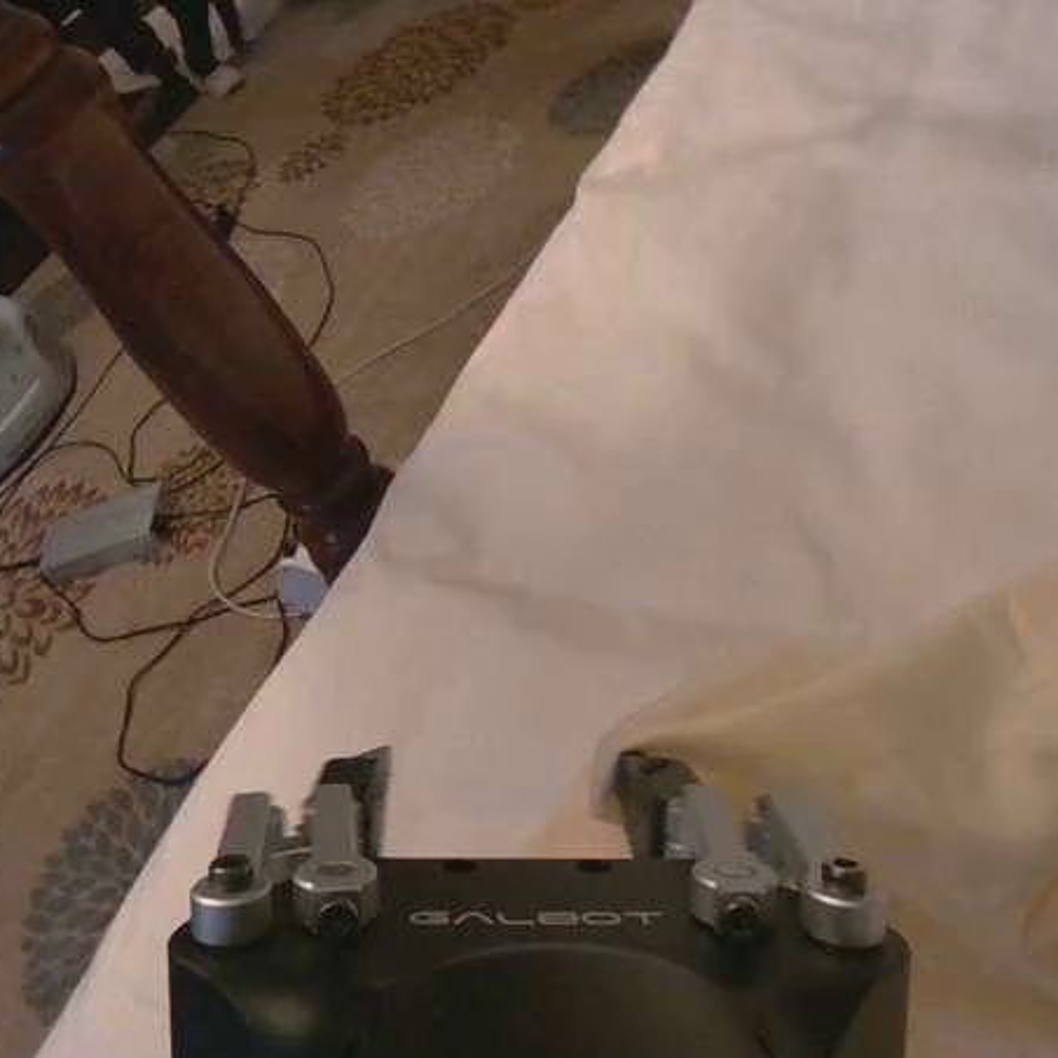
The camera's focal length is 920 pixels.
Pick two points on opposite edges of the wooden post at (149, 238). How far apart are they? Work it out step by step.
True size ≈ 7.9 cm
Edge pixels: (88, 292), (189, 205)
Size in pixels = √((189 − 88)² + (292 − 205)²) = 133 px
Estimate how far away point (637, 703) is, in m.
0.358
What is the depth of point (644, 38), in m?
2.097
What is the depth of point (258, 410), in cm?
61.0
